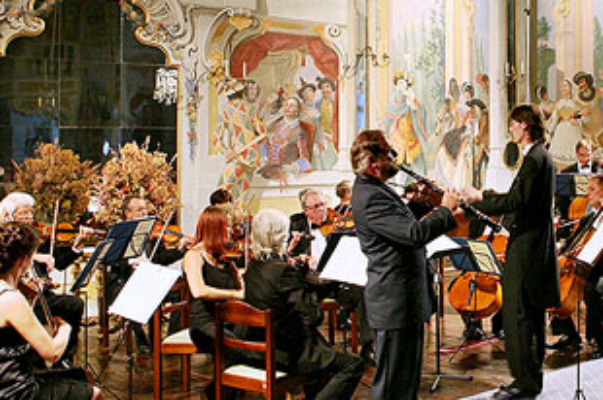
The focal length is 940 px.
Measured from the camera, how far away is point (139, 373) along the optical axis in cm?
736

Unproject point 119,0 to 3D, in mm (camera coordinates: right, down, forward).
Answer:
(-1763, -1975, 9598)

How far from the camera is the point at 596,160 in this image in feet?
35.9

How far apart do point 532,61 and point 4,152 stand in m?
7.15

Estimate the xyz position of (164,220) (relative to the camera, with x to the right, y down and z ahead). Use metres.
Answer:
(-1.09, 0.15, 8.07)

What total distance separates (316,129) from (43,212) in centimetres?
317

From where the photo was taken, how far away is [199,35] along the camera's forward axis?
9989 mm

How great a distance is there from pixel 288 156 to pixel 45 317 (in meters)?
5.77

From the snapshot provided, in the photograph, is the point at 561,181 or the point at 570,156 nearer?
the point at 561,181

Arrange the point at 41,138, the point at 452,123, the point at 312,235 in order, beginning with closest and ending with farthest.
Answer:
the point at 312,235
the point at 41,138
the point at 452,123

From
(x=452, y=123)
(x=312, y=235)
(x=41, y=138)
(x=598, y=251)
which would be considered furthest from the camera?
(x=452, y=123)

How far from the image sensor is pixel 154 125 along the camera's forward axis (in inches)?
390

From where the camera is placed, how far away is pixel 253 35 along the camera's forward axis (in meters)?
10.4

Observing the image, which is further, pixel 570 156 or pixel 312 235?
pixel 570 156

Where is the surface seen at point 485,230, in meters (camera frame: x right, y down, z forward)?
(1.73, 0.29, 8.80)

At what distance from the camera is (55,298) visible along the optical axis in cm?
638

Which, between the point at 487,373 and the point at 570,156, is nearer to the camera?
the point at 487,373

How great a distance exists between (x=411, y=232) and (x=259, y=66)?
614 cm

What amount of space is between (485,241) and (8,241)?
3.37 m

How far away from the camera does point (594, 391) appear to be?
6226 mm

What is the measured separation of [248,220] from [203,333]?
1645 mm

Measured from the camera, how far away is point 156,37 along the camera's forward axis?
9769 mm

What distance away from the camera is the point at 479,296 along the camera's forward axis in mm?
7282
